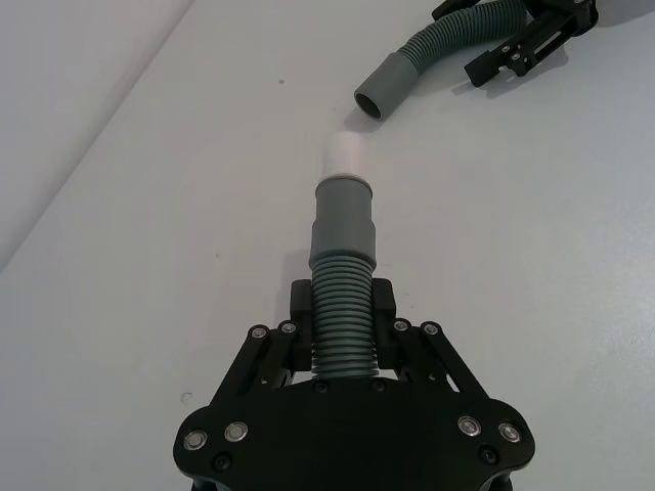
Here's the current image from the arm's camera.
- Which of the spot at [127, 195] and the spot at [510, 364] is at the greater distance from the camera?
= spot at [127, 195]
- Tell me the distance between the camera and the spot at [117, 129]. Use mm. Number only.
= 311
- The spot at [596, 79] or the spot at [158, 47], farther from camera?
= spot at [158, 47]
